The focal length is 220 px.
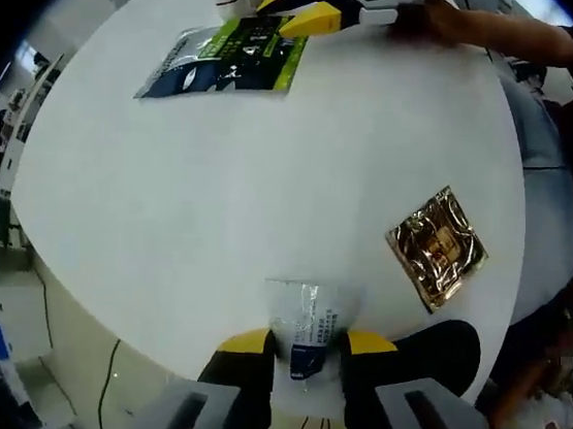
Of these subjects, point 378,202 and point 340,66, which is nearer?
point 378,202

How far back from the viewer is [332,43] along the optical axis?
15.1 centimetres

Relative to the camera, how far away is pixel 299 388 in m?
0.103

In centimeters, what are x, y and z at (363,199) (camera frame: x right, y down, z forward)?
(4.6, -0.9, 12.4)

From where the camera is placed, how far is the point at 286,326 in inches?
4.23

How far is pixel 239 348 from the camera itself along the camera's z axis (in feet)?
0.281

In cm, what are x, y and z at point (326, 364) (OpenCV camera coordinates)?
(2.2, 8.8, 10.5)

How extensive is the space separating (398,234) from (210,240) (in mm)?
114

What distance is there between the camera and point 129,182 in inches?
5.60

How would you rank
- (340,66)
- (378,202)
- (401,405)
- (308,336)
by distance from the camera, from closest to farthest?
1. (401,405)
2. (308,336)
3. (378,202)
4. (340,66)

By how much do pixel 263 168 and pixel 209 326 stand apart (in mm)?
105

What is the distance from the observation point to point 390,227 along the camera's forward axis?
12.0 cm

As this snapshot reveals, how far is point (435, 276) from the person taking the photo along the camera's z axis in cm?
11.0

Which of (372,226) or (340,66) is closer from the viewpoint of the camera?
(372,226)

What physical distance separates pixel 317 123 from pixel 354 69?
6.7 cm

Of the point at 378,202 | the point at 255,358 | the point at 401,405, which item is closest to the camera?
the point at 401,405

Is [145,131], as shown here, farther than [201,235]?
Yes

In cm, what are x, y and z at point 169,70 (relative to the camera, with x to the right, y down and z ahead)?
(-11.9, -14.5, 16.0)

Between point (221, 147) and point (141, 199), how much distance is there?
0.237 ft

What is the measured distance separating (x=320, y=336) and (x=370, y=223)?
7.0 cm

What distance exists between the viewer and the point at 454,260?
0.362ft

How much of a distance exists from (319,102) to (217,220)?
0.105 m

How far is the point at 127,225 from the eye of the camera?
135mm
